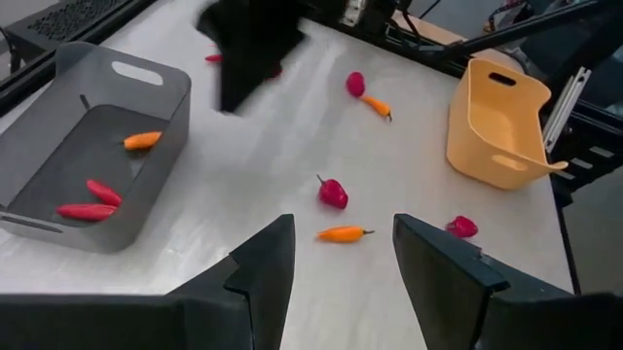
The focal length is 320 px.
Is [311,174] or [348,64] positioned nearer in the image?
[311,174]

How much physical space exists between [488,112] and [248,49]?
50.1 centimetres

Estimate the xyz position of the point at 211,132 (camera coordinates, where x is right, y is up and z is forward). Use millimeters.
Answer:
(-133, 59, 409)

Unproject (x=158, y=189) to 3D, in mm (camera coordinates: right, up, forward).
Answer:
(-167, -12, 336)

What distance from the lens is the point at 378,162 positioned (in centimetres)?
44.7

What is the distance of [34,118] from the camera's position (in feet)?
1.02

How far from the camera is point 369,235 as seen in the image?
0.38m

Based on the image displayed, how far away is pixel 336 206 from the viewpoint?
388 millimetres

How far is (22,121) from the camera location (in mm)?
299

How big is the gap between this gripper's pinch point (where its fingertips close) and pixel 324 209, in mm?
276

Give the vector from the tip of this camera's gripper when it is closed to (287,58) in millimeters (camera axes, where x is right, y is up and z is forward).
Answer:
(-30, 110, 131)

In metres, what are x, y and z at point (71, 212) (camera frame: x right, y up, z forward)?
(-0.237, -0.033, 0.305)

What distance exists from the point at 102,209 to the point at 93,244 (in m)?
0.04

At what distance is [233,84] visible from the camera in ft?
0.81

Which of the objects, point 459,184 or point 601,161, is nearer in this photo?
point 459,184

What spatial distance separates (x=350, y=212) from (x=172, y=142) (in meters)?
0.22

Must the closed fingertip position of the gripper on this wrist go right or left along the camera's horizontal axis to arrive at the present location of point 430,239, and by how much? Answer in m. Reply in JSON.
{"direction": "right", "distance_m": 0.020}

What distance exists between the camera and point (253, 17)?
21.2 cm

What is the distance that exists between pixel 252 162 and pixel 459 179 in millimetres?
302

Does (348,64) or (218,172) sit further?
(348,64)

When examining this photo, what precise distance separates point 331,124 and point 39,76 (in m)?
0.37

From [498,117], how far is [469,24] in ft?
8.85

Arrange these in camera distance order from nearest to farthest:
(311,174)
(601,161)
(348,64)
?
1. (311,174)
2. (348,64)
3. (601,161)

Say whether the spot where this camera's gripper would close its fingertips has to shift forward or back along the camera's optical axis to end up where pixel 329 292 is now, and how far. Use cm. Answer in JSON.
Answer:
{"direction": "forward", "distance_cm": 22.1}

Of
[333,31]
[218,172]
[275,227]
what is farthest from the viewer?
[333,31]

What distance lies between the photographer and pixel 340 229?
36.1cm

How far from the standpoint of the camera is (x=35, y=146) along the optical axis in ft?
1.05
